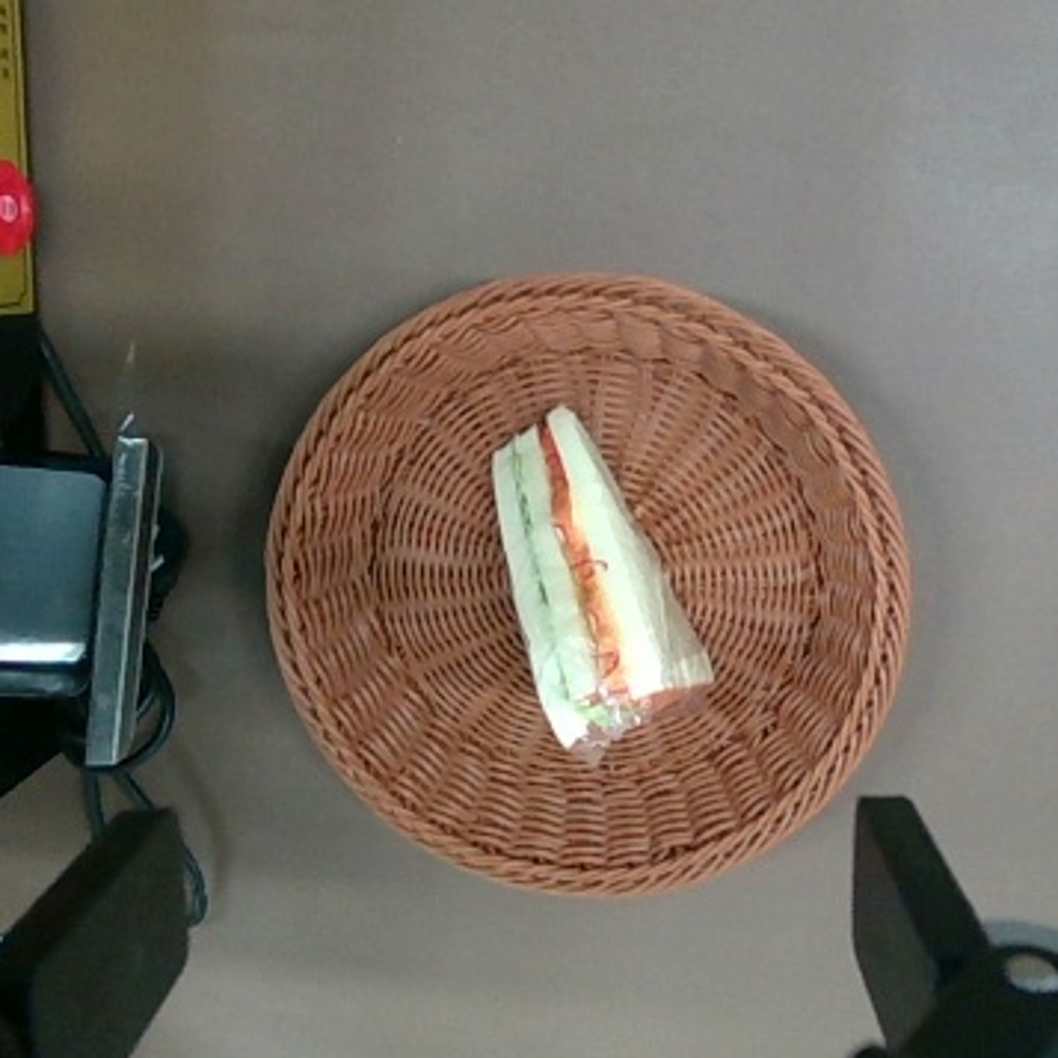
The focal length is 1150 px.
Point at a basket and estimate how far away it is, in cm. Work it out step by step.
Position in the image: (395, 718)
Edge pixels: (268, 585), (908, 585)
Size in the image = 908 - 268 = 640 px
True size ≈ 28.9 cm
Distance = focal length * true size / size in the image = 1150 * 28.9 / 640 = 51.9 cm
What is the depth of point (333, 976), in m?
0.620
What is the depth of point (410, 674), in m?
0.575
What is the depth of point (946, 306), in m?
0.539
